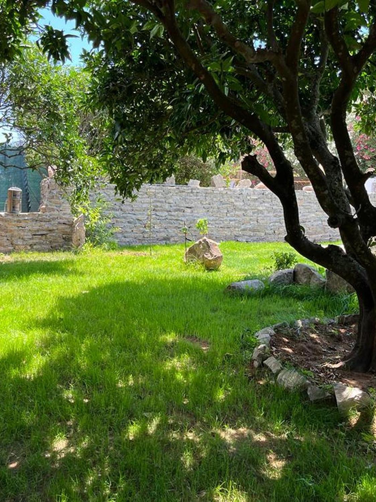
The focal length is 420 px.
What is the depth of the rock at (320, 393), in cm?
259.0
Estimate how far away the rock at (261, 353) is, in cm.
321.9
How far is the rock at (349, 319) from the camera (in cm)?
415.2
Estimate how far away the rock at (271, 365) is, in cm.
302.7
